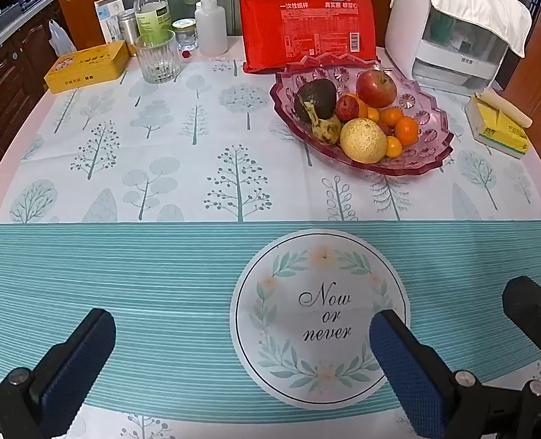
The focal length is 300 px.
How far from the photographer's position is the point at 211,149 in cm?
42.2

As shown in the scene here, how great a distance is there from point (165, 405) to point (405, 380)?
262 millimetres

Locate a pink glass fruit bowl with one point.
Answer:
(434, 124)

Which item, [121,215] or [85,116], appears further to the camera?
[85,116]

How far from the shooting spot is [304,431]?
0.246 metres

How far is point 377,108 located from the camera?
442 millimetres

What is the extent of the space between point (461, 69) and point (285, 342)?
23.95 inches

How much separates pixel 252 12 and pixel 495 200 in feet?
1.698

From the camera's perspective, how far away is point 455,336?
300mm

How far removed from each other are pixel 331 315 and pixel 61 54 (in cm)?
192.5

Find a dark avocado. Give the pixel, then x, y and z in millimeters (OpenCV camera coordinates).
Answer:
[316,98], at (64, -162, 382)

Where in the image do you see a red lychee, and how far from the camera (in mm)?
(347, 107), 384 mm

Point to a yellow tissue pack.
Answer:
[498, 121]

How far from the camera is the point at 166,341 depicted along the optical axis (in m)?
0.285

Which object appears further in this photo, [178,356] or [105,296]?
[105,296]

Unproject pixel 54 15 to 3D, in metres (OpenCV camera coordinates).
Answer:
(-1.245, -1.255, 1.163)

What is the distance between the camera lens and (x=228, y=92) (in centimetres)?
49.7

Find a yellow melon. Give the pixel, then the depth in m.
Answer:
[363, 139], 0.363 m

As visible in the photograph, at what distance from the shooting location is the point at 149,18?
48.2cm

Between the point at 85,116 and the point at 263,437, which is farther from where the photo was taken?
the point at 85,116

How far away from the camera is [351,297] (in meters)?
0.323

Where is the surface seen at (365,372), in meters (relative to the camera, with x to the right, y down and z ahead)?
(0.103, 0.158, 0.280)

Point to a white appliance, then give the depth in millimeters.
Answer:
(453,25), 418 millimeters
